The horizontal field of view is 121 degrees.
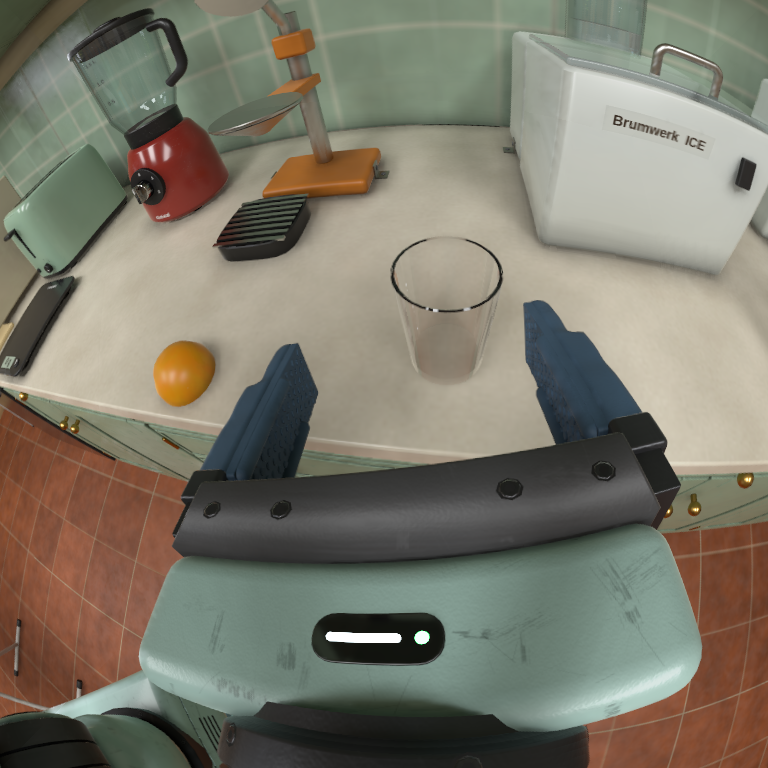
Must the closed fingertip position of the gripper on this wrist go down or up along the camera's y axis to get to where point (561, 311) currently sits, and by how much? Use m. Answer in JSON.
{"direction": "up", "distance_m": 0.053}

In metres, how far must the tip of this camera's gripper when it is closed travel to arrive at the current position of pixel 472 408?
0.137

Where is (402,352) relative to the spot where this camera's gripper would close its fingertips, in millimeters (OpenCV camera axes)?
(3, -12, 155)

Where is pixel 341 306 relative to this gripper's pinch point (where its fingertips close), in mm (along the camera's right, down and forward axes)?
(-54, -61, 192)

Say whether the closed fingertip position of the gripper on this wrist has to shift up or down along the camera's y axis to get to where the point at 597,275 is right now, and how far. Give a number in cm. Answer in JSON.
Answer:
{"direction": "up", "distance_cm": 10.0}

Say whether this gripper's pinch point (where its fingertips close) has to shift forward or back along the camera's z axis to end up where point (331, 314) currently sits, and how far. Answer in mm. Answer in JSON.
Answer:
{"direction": "forward", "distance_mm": 189}

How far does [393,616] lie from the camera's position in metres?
0.044

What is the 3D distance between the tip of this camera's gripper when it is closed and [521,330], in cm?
18.9

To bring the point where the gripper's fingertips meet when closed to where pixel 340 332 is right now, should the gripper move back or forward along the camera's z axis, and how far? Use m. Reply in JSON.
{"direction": "forward", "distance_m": 0.176}

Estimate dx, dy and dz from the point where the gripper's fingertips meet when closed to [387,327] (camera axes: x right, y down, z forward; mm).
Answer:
(-9, -36, 171)

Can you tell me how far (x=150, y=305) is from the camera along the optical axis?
40.3 centimetres

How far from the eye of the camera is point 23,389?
0.398 m

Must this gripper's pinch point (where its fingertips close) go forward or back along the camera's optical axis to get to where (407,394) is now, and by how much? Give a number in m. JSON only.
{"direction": "forward", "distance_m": 0.135}

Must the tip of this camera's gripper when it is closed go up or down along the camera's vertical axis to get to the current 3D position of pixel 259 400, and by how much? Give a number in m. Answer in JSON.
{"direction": "down", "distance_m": 0.020}

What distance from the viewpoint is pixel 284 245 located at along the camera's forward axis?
1.291 feet

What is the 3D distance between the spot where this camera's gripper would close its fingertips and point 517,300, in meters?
0.212

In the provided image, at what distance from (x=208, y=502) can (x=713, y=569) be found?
5.029ft

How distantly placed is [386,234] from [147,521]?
4.700 ft

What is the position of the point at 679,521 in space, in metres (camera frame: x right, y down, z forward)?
(0.770, 0.358, 0.677)

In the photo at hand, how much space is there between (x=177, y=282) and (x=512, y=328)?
16.21 inches
